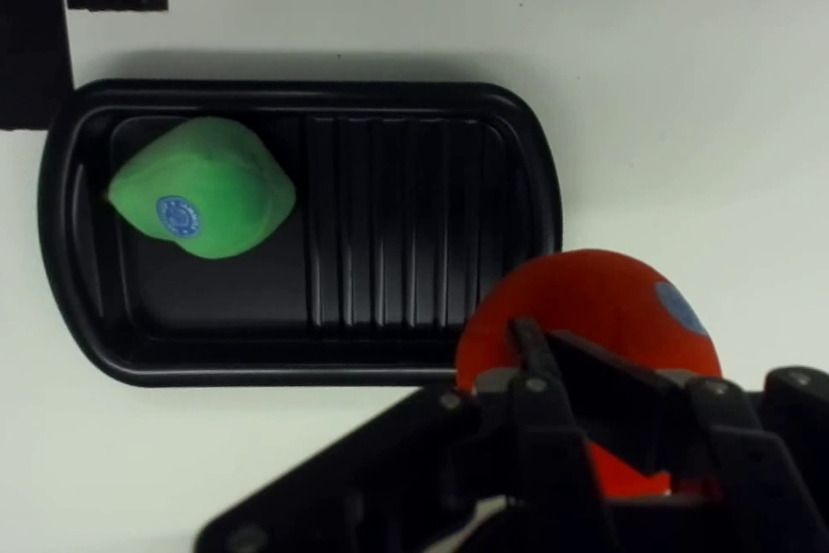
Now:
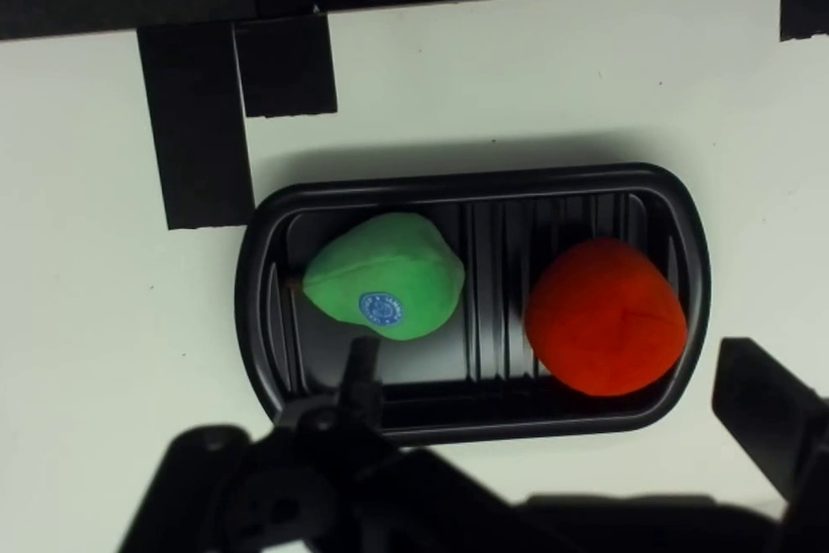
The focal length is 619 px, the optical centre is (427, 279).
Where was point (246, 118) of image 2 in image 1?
[68, 10]
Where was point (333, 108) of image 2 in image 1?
[163, 6]
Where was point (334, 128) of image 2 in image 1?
[168, 29]
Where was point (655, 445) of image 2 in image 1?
hidden
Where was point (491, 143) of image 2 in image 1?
[337, 57]
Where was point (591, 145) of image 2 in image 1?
[446, 68]
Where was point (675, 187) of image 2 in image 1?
[523, 113]
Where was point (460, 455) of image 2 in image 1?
[301, 405]
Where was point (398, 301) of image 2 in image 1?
[193, 208]
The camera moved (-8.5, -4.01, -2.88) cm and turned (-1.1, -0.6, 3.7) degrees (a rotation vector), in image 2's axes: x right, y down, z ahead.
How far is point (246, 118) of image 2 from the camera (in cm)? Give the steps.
In image 1: (68, 10)
Lens distortion: small
Corrected for the turn = (68, 10) rotated by (1.1, 0.6, -3.7) degrees = (57, 21)
Disparity in x = 57 - 246 = -189 px
Pixels from centre = 57 - 427 = -370 px
Depth = (focal length * move right - pixels from centre * move ahead) / disparity = (619 * (-8.5) - (-370) * (-2.88)) / (-189) = (-5261.5 - 1065.6) / (-189) = -6327.1 / (-189) = 33.5 cm
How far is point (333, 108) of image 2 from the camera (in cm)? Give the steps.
In image 1: (163, 6)
Lens distortion: small
Corrected for the turn = (163, 6) rotated by (1.1, 0.6, -3.7) degrees = (151, 11)
Disparity in x = 151 - 333 = -182 px
Pixels from centre = 151 - 427 = -276 px
Depth = (focal length * move right - pixels from centre * move ahead) / disparity = (619 * (-8.5) - (-276) * (-2.88)) / (-182) = (-5261.5 - 794.88) / (-182) = -6056.38 / (-182) = 33.3 cm
